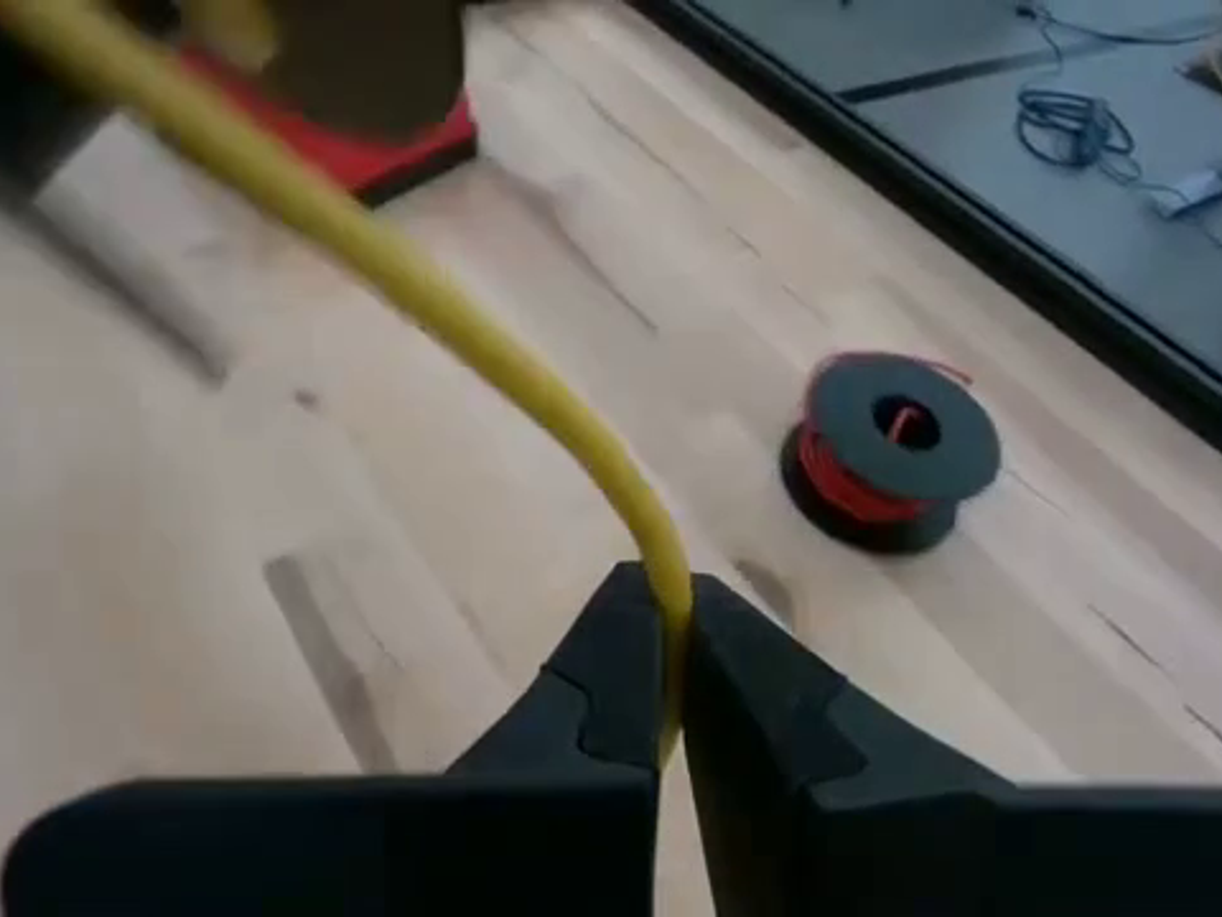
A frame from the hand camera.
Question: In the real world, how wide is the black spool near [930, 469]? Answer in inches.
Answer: 2.3

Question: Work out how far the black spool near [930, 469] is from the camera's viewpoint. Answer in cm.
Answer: 26.9

